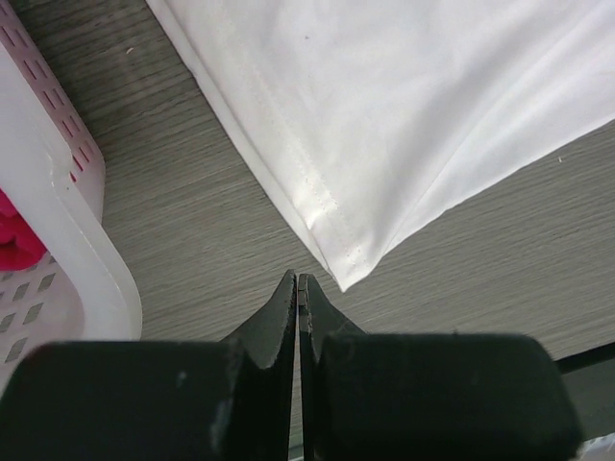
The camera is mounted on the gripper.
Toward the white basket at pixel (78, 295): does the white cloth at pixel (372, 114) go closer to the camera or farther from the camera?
Closer.
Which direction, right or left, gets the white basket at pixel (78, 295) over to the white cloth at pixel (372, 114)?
Right.
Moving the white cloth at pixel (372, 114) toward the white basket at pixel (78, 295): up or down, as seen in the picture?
Down.
